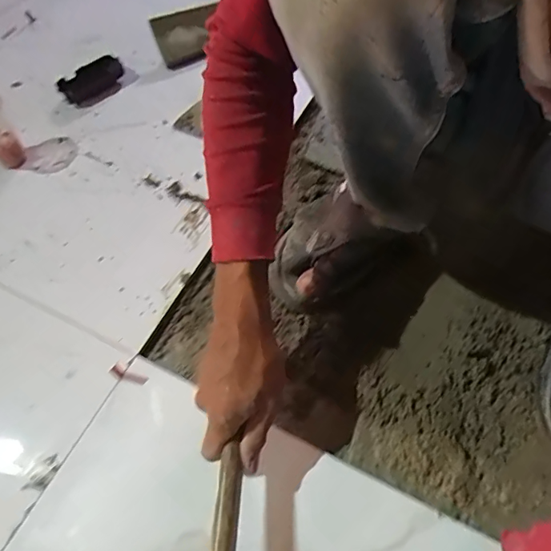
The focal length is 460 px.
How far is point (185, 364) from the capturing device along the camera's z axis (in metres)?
0.509

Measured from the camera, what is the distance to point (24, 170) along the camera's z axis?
0.674 meters

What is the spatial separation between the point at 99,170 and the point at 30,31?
1.208 feet

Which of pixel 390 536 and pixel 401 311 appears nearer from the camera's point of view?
pixel 390 536

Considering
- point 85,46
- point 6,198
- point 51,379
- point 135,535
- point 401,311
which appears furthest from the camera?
point 85,46

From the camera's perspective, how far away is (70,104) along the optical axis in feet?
2.388

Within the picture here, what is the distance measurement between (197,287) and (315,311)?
14.7cm

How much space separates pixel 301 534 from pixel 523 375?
27.4 cm

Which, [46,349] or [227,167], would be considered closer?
[227,167]

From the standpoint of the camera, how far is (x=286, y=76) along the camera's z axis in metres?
0.408

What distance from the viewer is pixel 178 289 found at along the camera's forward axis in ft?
1.810

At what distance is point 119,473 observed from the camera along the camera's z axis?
1.468 feet

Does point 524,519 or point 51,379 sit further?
point 51,379

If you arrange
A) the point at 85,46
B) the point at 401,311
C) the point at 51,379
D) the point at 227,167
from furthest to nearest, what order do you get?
the point at 85,46
the point at 401,311
the point at 51,379
the point at 227,167

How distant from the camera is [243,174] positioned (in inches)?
15.05

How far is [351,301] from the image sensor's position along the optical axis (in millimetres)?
540

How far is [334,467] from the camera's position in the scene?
43.8 centimetres

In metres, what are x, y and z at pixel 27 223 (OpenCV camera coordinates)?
(-0.336, -0.070, 0.616)

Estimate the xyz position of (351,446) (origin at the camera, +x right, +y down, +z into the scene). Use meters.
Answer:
(0.075, 0.169, 0.453)

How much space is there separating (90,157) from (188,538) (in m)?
0.527

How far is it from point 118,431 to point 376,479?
0.261m

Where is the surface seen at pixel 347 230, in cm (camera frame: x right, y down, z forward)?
(8.2, -5.1, 52.6)

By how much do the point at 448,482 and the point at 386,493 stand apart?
2.26 inches
